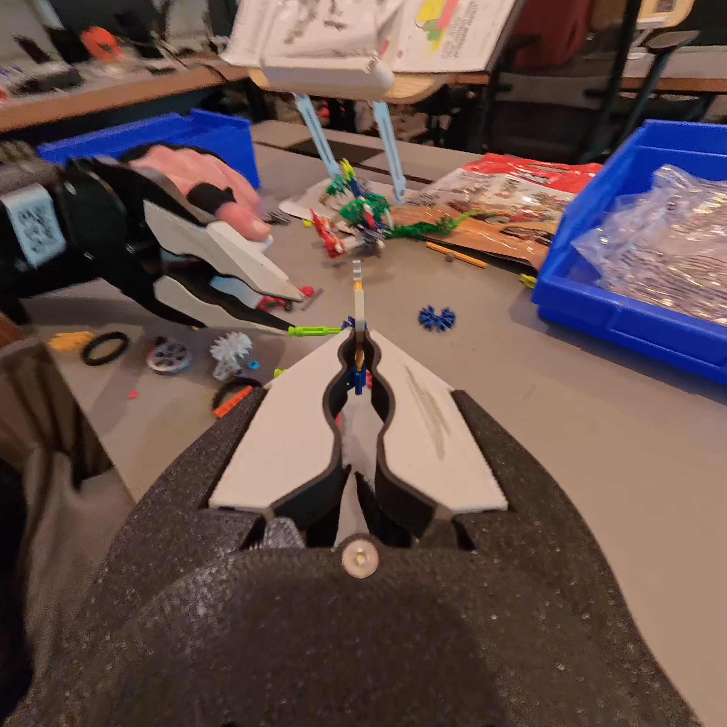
### What's the range from the camera to pixel (52, 581)?
25 centimetres.

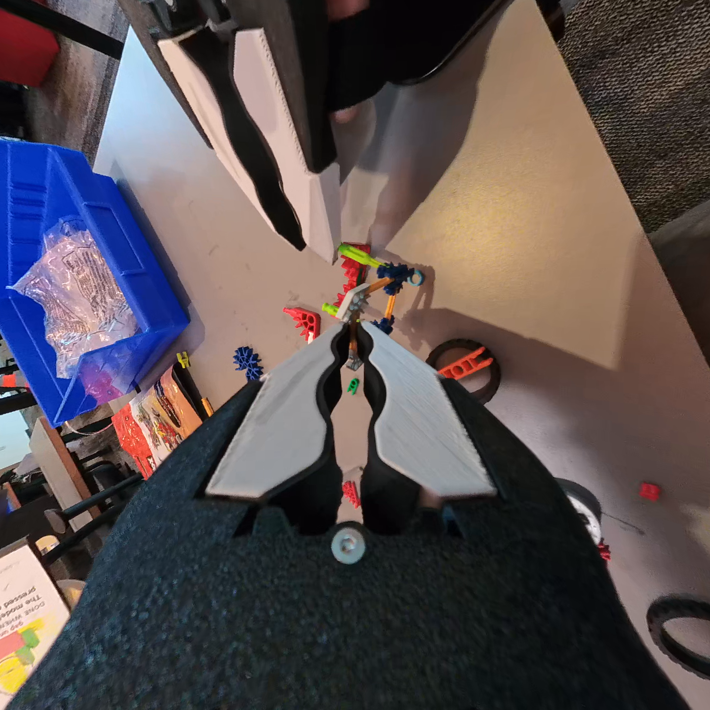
### What's the range from the camera to pixel (597, 368)?
15 centimetres.

